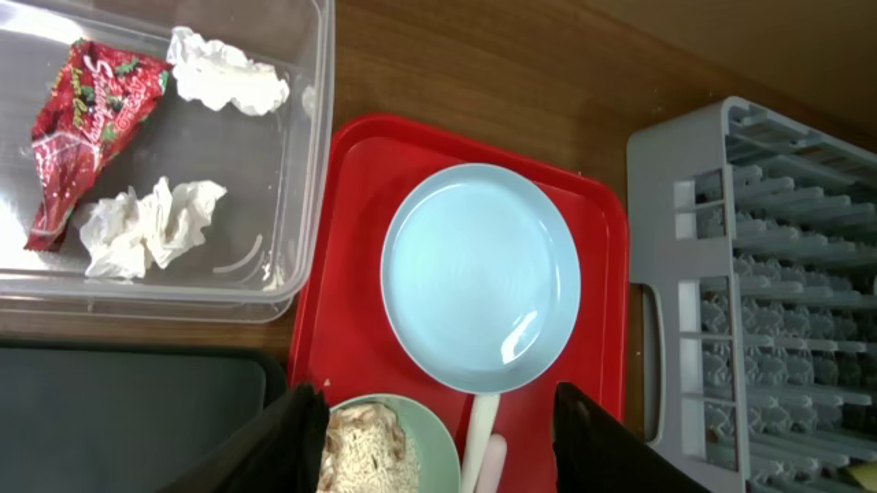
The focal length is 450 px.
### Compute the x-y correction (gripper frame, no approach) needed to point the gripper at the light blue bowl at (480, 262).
34 mm right, 104 mm down

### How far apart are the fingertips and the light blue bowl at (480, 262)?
Around 284 mm

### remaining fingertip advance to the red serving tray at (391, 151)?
Around 285 mm

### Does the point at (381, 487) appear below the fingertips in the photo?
Yes

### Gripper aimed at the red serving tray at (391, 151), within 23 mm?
No

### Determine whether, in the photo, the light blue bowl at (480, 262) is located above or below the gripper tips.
Above

